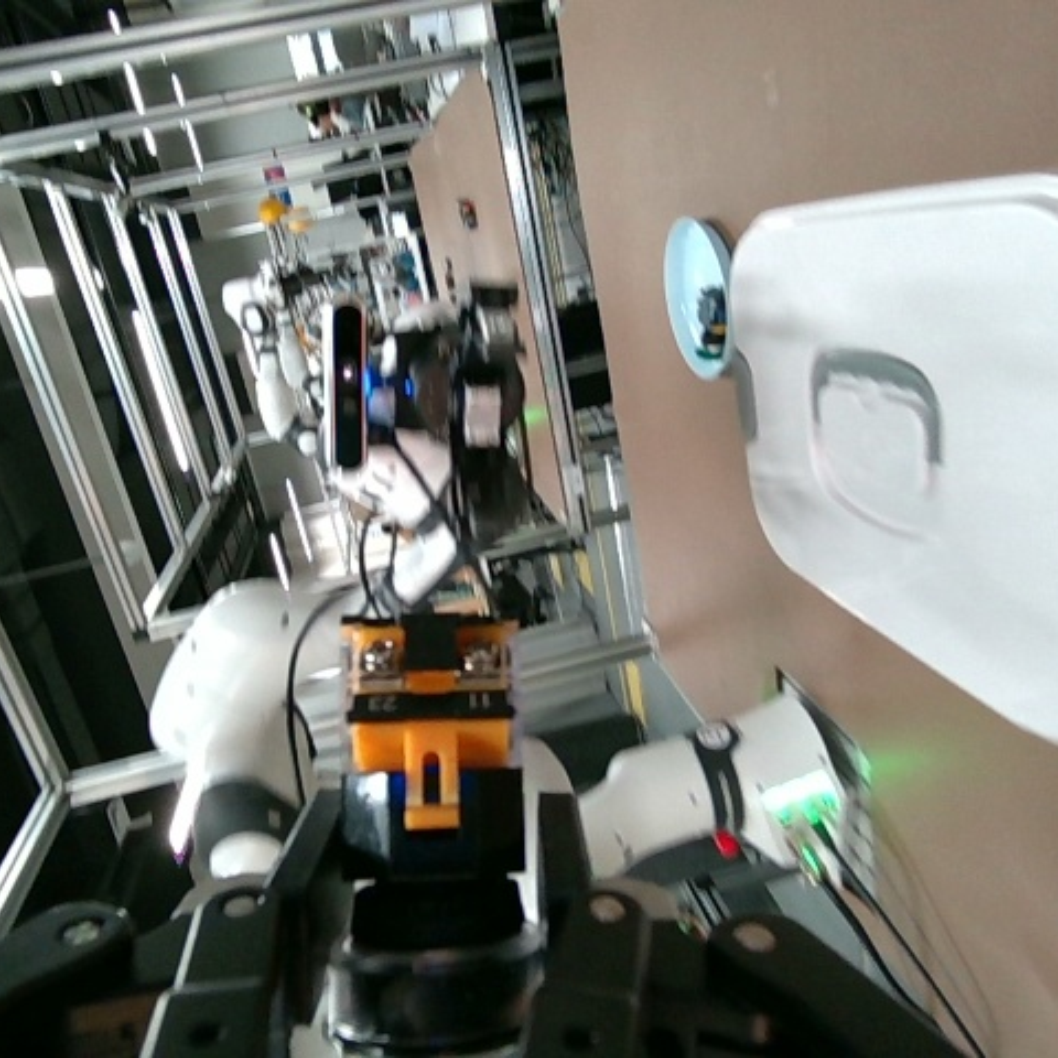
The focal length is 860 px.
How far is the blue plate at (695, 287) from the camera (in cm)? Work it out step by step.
Actual size ≈ 18.5 cm
Opposite edges: (695, 218), (702, 377)
Size in pixels = √((702 - 695)² + (377 - 218)²) = 159 px
Distance = focal length · actual size / size in pixels = 860 · 18.5 / 159 = 100.1 cm
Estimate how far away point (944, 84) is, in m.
0.55
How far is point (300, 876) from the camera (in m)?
0.13
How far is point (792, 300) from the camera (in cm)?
49.9
